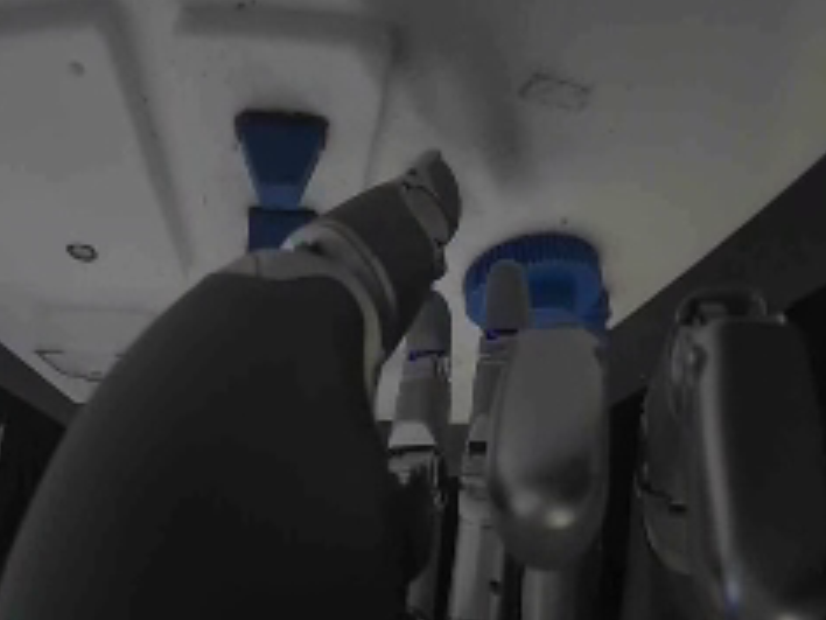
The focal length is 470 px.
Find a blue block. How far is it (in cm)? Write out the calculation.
Position in the image: (278, 148)
Opposite edges: (246, 161), (316, 161)
Apparent span = 316 - 246 = 70 px
Physical span ≈ 1.7 cm
Distance = focal length * physical span / apparent span = 470 * 1.7 / 70 = 11.4 cm
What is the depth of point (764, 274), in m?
0.168
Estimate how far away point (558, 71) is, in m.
0.106
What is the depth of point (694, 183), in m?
0.133
